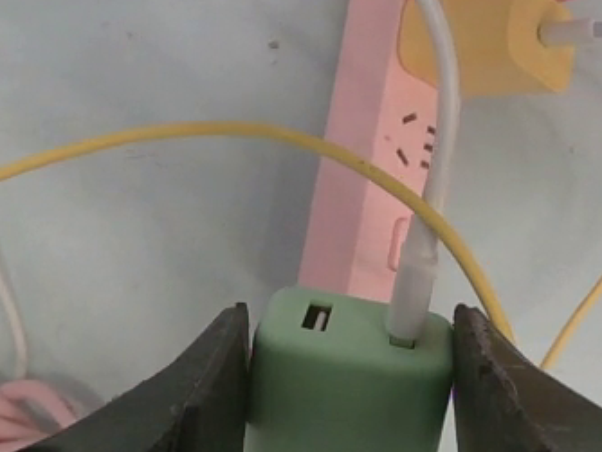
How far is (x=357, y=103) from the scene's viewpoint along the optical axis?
0.239 metres

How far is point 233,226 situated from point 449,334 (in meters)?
0.151

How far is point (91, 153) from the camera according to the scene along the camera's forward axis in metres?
0.283

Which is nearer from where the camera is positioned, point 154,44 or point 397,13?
point 397,13

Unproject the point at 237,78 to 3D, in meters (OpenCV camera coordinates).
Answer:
(-0.025, -0.059, 0.282)

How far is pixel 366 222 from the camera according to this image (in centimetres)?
23.0

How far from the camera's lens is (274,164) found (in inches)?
10.96

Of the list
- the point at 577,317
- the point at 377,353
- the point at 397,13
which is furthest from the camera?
the point at 577,317

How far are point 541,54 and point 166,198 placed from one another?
0.149 m

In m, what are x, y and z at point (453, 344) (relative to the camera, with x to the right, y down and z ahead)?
(0.030, 0.023, 0.135)

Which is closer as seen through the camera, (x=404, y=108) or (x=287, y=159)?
(x=404, y=108)

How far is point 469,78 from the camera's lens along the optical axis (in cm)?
22.5

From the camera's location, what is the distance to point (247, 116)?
0.280 meters

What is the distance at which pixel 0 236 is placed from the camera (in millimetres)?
282

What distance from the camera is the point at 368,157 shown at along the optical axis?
0.755 ft

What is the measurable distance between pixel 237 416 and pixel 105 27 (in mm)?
210

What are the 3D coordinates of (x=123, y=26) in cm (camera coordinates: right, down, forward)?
(-7.0, -8.0, 28.6)

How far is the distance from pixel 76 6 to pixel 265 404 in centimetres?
21.2

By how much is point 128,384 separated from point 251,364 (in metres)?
0.155

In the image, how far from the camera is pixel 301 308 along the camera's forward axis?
0.142 metres

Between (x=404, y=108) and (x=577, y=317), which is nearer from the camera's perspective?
(x=404, y=108)

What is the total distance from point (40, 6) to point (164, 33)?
51 mm

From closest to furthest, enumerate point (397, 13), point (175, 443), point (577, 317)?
point (175, 443)
point (397, 13)
point (577, 317)
